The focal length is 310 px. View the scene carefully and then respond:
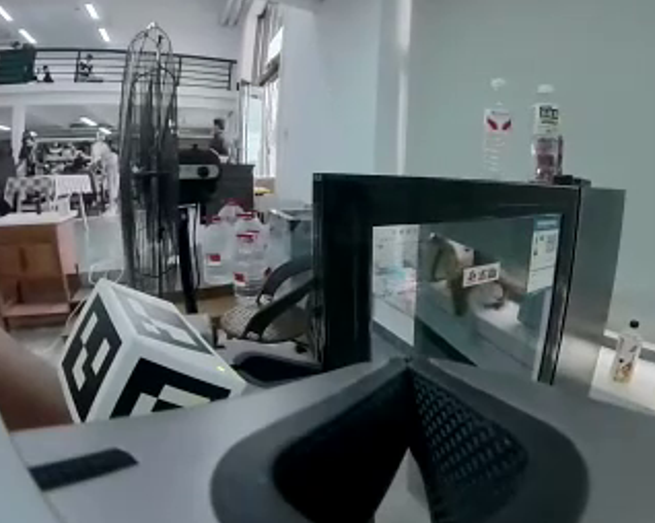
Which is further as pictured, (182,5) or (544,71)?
(182,5)

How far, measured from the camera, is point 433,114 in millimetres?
1595

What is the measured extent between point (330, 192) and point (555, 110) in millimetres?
574

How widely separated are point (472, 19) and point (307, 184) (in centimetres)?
205.9

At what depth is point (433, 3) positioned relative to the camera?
142.2 centimetres

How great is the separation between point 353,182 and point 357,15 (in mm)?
2322

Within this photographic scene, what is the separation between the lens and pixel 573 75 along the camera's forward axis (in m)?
0.820

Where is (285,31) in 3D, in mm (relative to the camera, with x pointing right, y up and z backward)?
(-684, 2854, -3403)

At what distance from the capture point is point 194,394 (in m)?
0.164

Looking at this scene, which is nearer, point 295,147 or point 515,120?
point 515,120

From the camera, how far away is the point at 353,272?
27.0cm

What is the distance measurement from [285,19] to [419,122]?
3.081 metres

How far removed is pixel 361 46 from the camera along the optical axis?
1826 mm

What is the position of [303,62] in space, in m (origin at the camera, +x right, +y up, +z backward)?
(-0.330, 2.003, -2.857)

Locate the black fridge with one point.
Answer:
(447, 262)

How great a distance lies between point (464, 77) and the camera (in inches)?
52.51

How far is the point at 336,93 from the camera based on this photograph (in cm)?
221.6

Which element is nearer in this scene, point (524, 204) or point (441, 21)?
point (524, 204)
